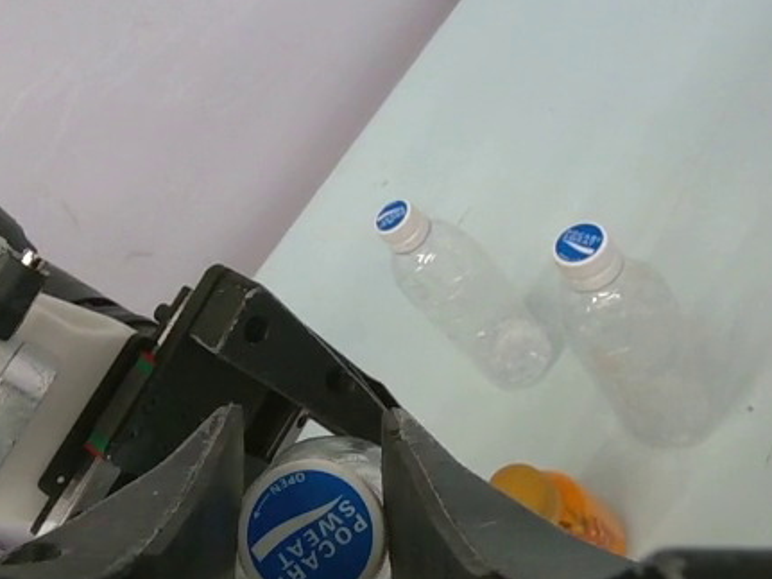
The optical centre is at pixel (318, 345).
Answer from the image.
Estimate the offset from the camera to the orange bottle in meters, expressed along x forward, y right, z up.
(0.414, 0.140, -0.091)
